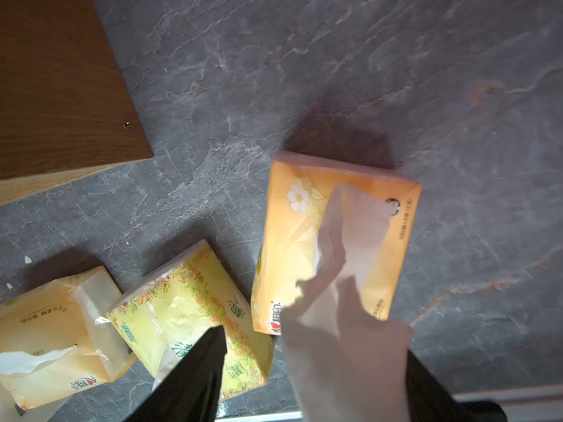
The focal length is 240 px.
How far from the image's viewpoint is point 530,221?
177 millimetres

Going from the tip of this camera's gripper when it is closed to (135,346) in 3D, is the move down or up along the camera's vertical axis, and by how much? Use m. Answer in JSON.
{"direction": "down", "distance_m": 0.058}

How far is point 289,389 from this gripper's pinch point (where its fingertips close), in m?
0.219

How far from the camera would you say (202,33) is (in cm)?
18.2

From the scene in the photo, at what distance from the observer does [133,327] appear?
20.4 cm

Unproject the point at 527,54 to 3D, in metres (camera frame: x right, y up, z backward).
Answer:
(0.168, 0.099, -0.150)

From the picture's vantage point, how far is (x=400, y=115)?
173 mm

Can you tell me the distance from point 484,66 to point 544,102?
0.163ft

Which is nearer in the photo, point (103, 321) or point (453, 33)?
point (453, 33)

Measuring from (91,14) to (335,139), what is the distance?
0.206 metres

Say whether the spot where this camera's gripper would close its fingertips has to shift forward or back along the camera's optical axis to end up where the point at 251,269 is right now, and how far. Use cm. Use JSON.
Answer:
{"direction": "forward", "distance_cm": 13.7}

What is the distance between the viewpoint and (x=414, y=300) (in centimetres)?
21.2

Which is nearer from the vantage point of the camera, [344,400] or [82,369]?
[344,400]

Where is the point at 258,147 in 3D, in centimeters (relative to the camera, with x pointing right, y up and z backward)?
(-1.8, 5.0, -19.8)

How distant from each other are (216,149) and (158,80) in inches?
2.67

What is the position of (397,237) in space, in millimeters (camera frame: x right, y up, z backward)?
(73, -15, -145)

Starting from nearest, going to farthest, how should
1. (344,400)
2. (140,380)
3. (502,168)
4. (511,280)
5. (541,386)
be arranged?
(344,400)
(502,168)
(511,280)
(541,386)
(140,380)

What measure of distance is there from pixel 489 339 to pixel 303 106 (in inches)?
10.19

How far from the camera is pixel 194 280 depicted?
191 mm

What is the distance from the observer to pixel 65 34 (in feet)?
0.534

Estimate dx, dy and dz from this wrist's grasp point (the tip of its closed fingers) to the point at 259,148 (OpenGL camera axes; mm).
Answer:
(-24, 98, -103)

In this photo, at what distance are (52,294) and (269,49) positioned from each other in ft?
0.906

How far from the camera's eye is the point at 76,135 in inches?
6.14

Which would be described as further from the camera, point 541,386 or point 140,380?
point 140,380

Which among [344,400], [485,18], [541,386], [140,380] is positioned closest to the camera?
[344,400]

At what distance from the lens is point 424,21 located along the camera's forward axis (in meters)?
0.155
